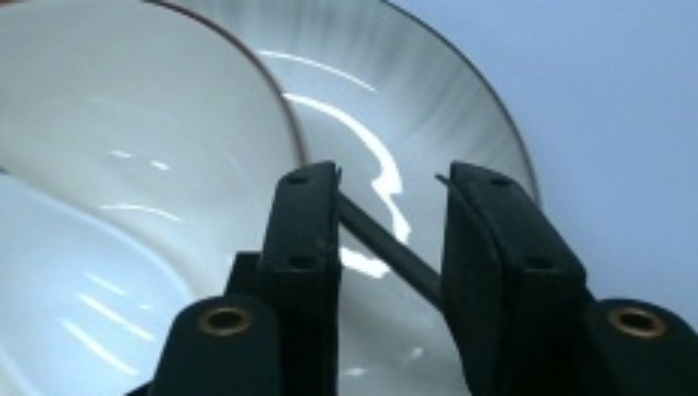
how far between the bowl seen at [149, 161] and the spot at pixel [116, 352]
approx 0.052m
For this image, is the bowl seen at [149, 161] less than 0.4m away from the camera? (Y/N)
Y.
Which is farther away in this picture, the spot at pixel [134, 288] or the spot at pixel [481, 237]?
The spot at pixel [134, 288] is further.
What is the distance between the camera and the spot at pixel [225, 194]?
Roughly 0.171m from the viewpoint.
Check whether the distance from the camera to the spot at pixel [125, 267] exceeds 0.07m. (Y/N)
Y.
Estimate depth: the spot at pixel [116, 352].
The depth is 0.153m.
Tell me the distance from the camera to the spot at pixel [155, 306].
Somewhere near 0.159m.
